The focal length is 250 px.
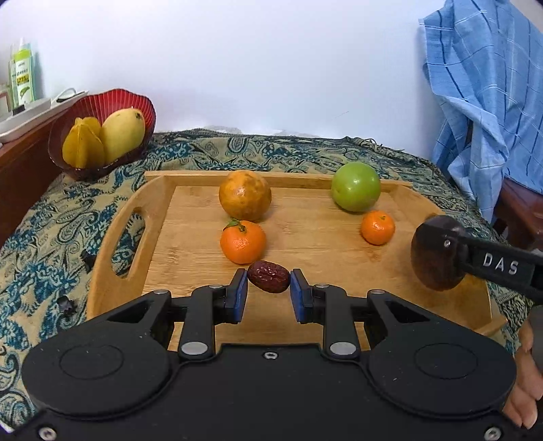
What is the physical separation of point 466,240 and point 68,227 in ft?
1.268

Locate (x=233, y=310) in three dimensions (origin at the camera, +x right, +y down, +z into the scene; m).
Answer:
(-0.016, 0.041, 0.101)

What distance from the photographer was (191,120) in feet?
1.905

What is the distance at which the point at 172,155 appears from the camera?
38.9 cm

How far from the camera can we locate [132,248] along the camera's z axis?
0.746 ft

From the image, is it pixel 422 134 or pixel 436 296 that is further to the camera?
pixel 422 134

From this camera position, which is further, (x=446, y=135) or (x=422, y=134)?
(x=422, y=134)

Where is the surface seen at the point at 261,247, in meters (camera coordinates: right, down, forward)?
(-0.008, 0.029, 0.214)

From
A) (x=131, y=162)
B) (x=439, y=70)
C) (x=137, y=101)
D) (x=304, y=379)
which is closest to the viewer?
(x=304, y=379)

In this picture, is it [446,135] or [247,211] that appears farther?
[446,135]

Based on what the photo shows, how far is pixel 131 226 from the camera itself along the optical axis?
0.815ft

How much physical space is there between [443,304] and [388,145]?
58.0 centimetres

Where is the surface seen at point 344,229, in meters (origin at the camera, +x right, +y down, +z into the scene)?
(0.082, 0.017, 0.271)

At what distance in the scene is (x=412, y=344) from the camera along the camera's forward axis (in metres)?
0.055

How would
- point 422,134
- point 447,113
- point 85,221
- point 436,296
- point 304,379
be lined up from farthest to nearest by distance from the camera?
1. point 422,134
2. point 447,113
3. point 85,221
4. point 436,296
5. point 304,379

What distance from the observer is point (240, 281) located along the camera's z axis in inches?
4.94

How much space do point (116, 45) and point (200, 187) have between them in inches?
19.39

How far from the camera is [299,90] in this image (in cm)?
56.4

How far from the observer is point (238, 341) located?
0.539ft

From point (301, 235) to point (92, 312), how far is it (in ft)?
0.666

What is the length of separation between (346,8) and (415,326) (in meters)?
0.658

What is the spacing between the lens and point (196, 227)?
25.3cm

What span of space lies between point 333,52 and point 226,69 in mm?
260
